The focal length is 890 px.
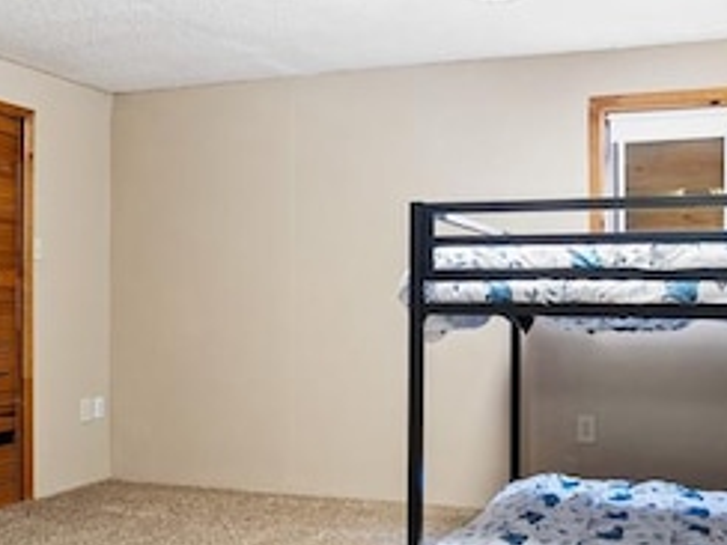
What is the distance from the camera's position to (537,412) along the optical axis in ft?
12.9

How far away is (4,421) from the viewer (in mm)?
4231

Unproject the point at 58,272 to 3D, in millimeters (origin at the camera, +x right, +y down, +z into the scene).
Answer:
(-1510, 6, 4521)

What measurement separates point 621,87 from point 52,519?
3.15 meters

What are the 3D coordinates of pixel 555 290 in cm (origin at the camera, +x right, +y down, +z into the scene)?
(57, 6, 258)

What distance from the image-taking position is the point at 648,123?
392 cm

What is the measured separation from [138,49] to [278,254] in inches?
45.7

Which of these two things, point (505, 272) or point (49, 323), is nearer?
point (505, 272)

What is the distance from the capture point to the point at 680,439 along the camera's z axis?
370 centimetres

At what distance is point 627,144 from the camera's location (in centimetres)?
397

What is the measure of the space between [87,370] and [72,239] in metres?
0.69

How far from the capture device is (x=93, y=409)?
187 inches

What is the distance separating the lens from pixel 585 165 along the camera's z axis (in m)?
3.92

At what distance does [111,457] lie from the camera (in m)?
4.85

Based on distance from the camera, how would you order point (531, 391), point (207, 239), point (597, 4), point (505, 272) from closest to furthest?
point (505, 272) → point (597, 4) → point (531, 391) → point (207, 239)

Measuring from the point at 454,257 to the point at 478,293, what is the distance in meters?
0.14

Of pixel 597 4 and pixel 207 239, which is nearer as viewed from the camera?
pixel 597 4

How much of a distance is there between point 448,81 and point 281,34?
850 millimetres

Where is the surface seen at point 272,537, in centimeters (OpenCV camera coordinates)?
(-36, 108, 361)

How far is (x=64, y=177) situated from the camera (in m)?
4.58

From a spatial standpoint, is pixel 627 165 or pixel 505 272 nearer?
pixel 505 272

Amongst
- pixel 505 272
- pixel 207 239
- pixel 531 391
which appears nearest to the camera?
pixel 505 272

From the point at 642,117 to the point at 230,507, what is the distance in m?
2.59
